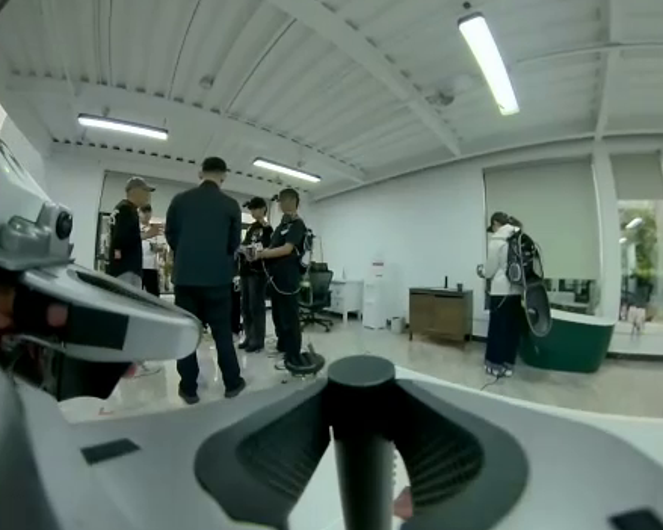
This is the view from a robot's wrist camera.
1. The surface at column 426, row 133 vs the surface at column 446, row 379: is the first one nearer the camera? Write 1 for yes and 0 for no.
0
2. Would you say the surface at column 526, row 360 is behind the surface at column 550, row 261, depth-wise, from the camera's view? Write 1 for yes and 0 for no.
0
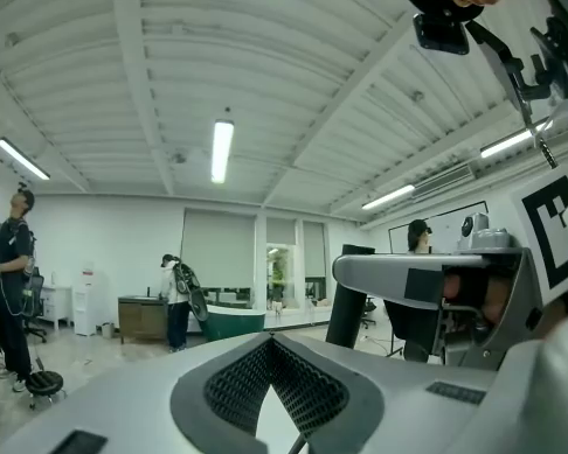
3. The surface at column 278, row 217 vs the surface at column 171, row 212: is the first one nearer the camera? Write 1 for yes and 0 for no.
0
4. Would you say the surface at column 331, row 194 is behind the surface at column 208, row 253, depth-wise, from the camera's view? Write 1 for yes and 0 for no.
1
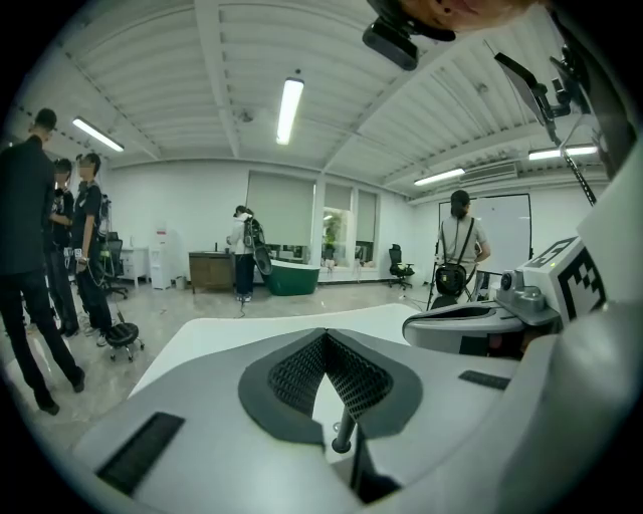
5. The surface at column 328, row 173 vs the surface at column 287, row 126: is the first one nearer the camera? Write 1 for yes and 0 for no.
0
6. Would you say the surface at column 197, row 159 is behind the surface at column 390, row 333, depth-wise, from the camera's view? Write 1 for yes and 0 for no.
1
